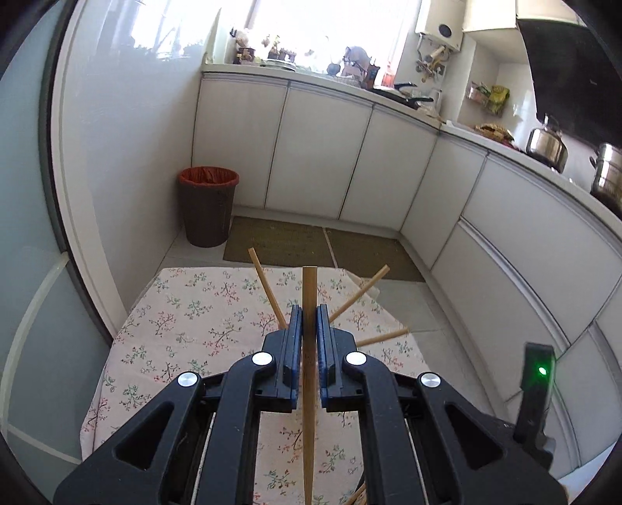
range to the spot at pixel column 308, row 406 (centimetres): 13.1
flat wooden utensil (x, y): column 309, row 287
